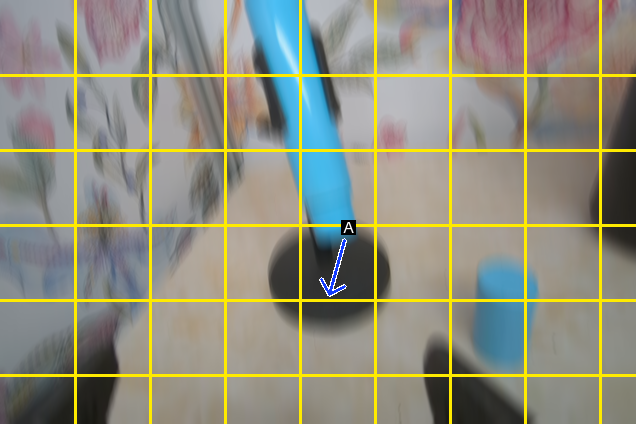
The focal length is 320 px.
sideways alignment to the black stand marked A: right 4.7 centimeters
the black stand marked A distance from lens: 25.7 centimeters
